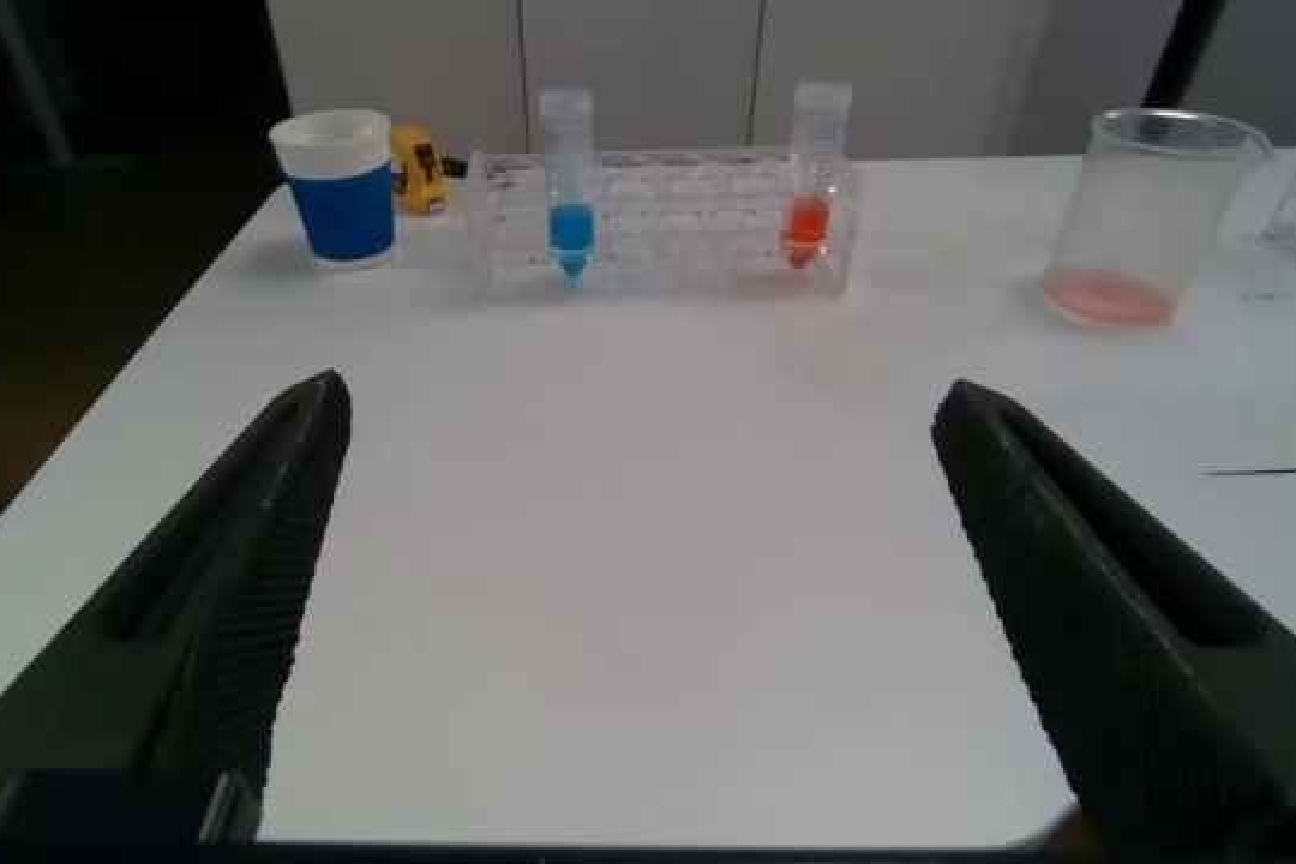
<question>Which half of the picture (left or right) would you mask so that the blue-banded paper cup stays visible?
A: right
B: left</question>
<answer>A</answer>
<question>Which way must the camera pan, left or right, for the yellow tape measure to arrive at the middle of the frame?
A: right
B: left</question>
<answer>B</answer>
